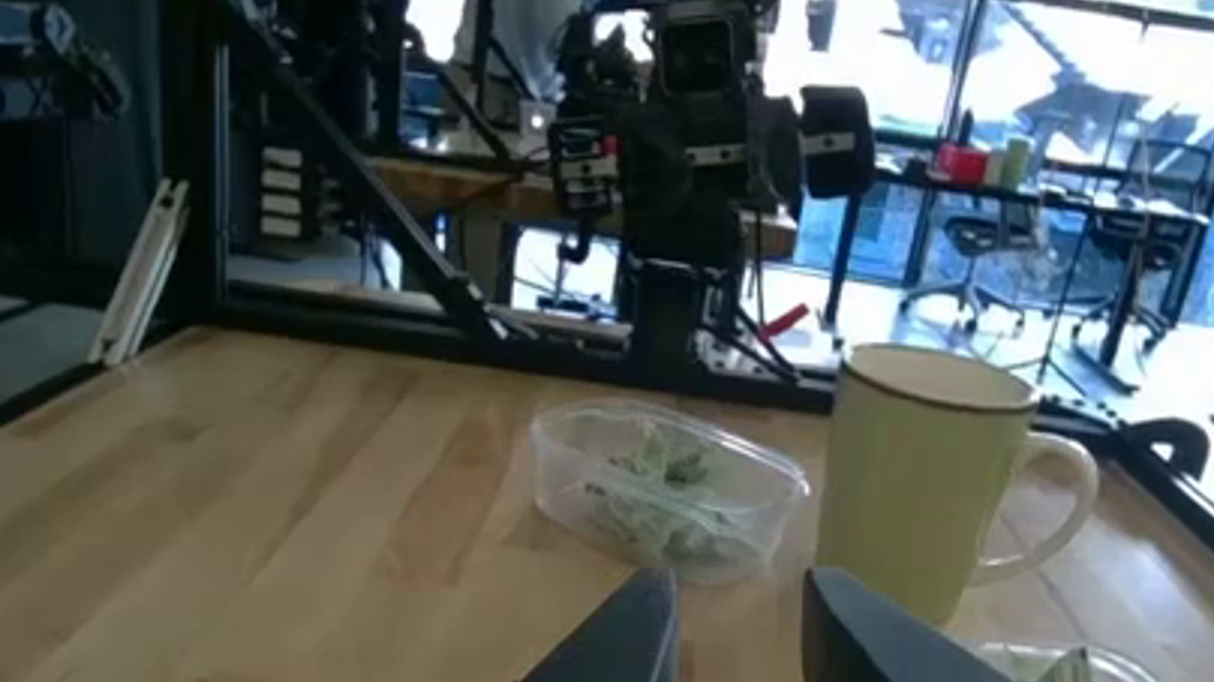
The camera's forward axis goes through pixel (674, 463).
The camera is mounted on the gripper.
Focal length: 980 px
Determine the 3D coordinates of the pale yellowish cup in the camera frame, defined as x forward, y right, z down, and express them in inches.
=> (17.5, 4.7, 0.6)
